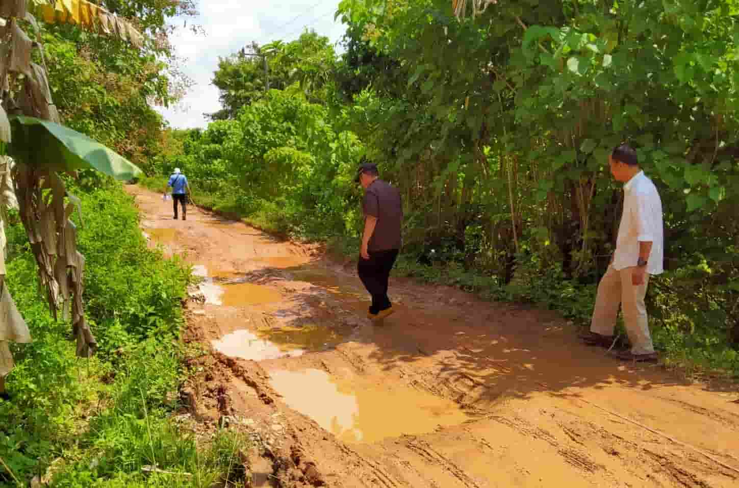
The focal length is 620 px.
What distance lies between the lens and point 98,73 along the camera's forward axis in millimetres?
11961

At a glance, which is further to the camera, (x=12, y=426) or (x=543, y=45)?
(x=543, y=45)

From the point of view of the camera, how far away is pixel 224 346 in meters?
6.30

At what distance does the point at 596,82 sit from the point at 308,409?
376 cm

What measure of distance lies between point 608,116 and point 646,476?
163 inches

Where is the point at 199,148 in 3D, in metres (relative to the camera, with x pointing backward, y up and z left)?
(-34.72, 5.36, 9.58)

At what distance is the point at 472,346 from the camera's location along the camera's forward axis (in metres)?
6.05

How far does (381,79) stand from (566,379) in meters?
8.74

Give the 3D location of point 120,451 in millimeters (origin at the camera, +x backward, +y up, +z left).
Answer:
(-4148, -1391, 1676)

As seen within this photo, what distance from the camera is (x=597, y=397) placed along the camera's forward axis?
4.46 m

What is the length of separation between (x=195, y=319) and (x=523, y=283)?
13.6 feet

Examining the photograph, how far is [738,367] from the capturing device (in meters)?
4.91

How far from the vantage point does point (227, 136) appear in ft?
89.9

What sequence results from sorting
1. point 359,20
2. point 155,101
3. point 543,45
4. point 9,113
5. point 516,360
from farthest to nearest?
point 155,101 > point 359,20 > point 543,45 > point 516,360 > point 9,113

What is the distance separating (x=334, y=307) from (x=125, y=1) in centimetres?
955

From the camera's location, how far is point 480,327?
681cm

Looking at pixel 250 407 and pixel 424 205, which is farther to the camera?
pixel 424 205

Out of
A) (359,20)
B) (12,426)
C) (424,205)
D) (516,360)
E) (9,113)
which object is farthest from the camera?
(424,205)

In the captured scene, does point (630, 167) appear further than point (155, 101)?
No

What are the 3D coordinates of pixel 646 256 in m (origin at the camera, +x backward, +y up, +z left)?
(-5.01, -0.10, -2.25)

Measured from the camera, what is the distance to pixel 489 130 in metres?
8.16

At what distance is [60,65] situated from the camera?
1078 centimetres

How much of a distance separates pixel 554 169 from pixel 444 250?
4.23 metres
